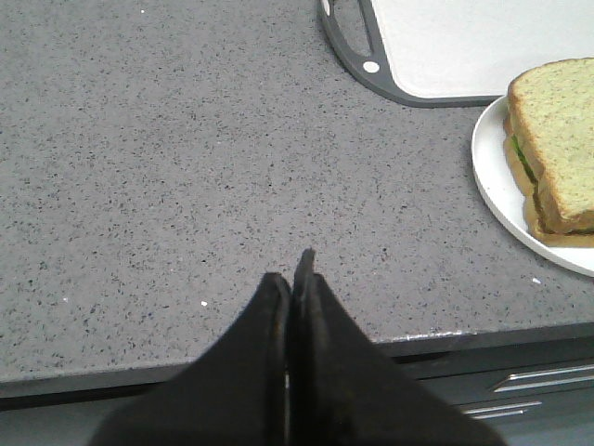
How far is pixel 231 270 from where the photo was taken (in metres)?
0.313

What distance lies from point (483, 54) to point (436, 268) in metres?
0.240

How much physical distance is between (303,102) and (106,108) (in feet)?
0.561

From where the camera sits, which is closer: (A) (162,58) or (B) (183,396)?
(B) (183,396)

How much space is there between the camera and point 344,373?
73 millimetres

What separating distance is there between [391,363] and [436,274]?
253mm

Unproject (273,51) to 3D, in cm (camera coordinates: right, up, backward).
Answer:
(-2.4, 14.7, -44.4)

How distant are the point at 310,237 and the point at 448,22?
0.954 ft

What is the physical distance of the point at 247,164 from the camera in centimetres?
36.5

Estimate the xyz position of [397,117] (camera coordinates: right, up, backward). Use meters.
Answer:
(0.088, 0.075, -0.401)

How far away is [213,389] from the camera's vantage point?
65 millimetres

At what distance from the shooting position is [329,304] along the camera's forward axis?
0.103m

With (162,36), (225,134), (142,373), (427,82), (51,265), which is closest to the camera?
(142,373)

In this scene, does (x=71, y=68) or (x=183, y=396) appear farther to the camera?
(x=71, y=68)

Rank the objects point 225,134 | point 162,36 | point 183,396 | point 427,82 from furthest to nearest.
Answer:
point 162,36 > point 427,82 > point 225,134 > point 183,396

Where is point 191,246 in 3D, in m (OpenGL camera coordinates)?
(-0.075, -0.031, -0.323)

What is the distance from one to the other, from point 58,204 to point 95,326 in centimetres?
10.3

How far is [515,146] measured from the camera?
1.176 feet

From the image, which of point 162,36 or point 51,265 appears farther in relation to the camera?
point 162,36

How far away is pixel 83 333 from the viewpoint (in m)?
0.286

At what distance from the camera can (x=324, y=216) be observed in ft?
1.118

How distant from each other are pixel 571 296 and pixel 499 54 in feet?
0.810

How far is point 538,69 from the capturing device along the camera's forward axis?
0.361m
